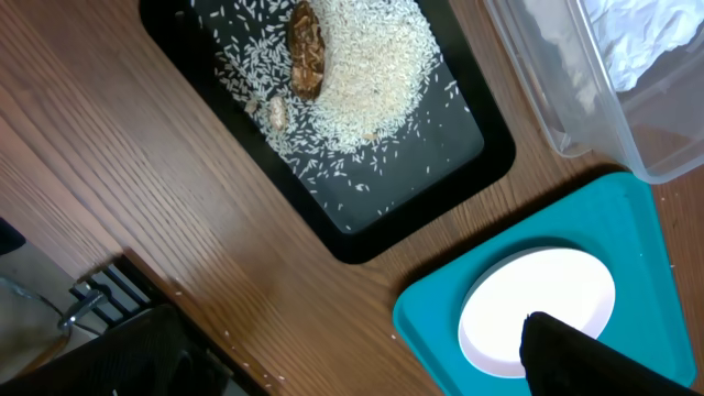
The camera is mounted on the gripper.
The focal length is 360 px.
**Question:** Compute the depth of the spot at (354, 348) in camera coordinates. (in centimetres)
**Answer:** 42.2

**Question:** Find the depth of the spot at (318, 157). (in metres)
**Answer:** 0.323

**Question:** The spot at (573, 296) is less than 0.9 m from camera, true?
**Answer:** Yes.

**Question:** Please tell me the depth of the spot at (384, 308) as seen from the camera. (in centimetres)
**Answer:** 40.3

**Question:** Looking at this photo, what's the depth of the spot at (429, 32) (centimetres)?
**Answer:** 29.2

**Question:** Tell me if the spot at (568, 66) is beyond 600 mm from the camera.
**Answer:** No.

